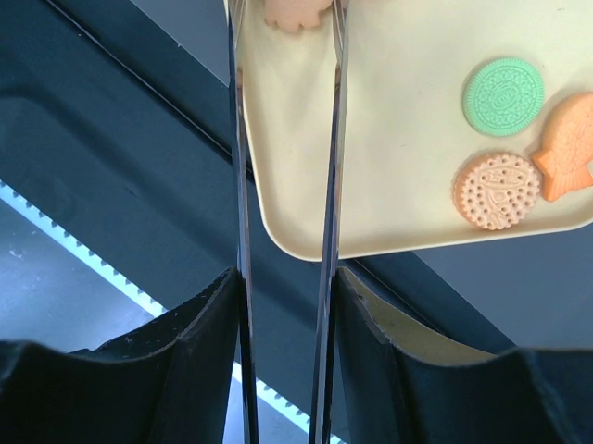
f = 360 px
### If the tan cookie located at [291, 14] were turned to face the orange cookie located at [497, 187], would it be facing to the left or right in the photo?
right

### Were the wrist camera rolled upside down about its lens axis, would the orange cookie located at [497, 187] show up to the right or left of the tan cookie located at [291, 14]?
left

### Between saying the yellow tray located at [417, 50] is on the photo's right and saying it is on the photo's left, which is the mistake, the first or the second?
the second

